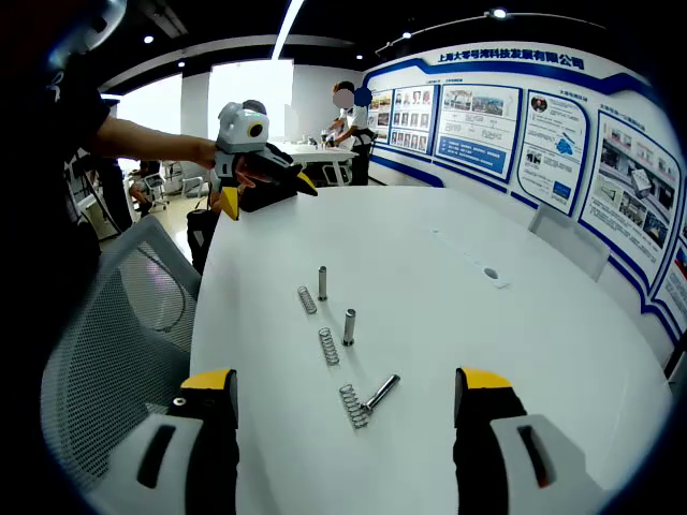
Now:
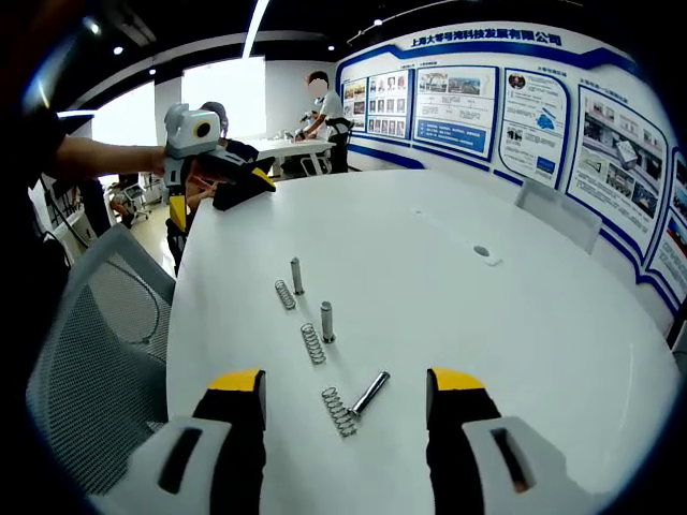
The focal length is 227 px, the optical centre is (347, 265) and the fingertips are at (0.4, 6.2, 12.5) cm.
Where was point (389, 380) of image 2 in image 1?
[399, 382]
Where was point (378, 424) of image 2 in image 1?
[387, 419]
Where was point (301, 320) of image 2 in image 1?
[320, 324]
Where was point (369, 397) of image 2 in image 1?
[381, 396]
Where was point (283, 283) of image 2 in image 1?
[306, 289]
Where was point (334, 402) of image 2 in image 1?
[350, 398]
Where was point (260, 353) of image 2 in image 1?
[278, 352]
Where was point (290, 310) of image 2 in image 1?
[311, 314]
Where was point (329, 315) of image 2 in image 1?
[351, 321]
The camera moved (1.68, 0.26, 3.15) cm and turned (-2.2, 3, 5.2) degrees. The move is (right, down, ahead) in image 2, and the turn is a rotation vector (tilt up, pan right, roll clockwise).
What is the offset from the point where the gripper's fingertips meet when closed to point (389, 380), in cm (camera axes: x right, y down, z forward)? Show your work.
Same point in image 1: (399, 382)
Lens distortion: too large to triangulate
Depth ≈ 21.4 cm
Right of the camera ≈ 4.4 cm
Down from the camera ≈ 12.1 cm
Offset = (right, down, depth) − fingertips = (4.4, 12.1, 21.4) − (0.4, 6.2, 12.5) = (4.0, 5.9, 8.9) cm
Would closing now pinch that exact spot? no
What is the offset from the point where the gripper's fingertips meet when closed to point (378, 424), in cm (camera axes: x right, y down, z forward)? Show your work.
Same point in image 1: (387, 419)
Lens distortion: large, but it mostly cancels out here
Without the rotation = (387, 419) rotated by (2.2, -3, -5.2) degrees = (387, 402)
Parallax in y = 402 − 424 = -22 px
Pixels from centre = 402 − 265 = 137 px
Depth = (focal length × move down − pixels from centre × move ahead) / parallax = (227 × 0.26 − 137 × 3.15) / (-22) = (59.02 − 431.55) / (-22) = -372.53 / (-22) = 16.9 cm
Right of the camera ≈ 2.8 cm
Down from the camera ≈ 14.5 cm
Offset = (right, down, depth) − fingertips = (2.8, 14.5, 16.9) − (0.4, 6.2, 12.5) = (2.4, 8.3, 4.4) cm
Would closing now pinch that exact spot? no
